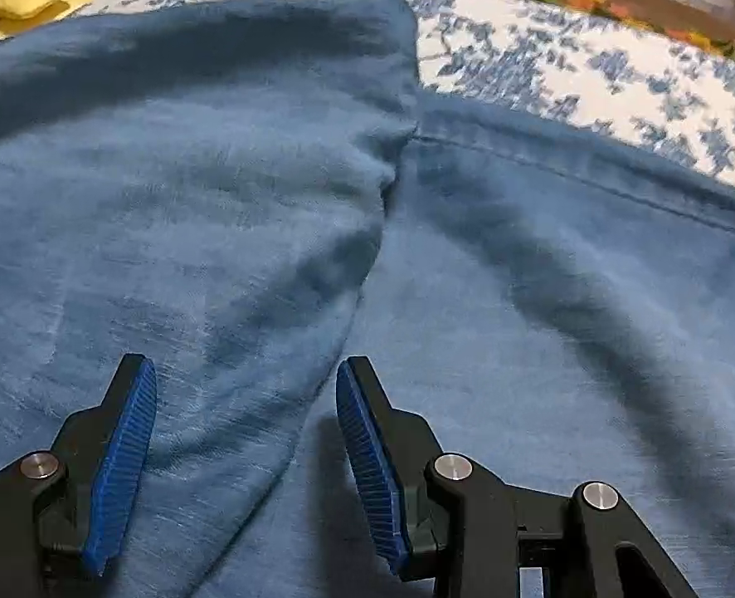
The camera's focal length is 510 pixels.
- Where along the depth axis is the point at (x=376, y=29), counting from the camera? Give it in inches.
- 7.1 in.
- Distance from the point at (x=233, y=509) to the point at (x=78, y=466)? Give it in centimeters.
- 5.6 cm.
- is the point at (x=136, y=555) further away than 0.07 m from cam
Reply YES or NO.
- YES.
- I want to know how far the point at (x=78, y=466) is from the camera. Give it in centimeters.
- 7.6 cm.
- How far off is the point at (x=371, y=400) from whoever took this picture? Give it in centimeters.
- 10.8 cm.
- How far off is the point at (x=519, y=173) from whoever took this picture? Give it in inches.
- 8.2 in.
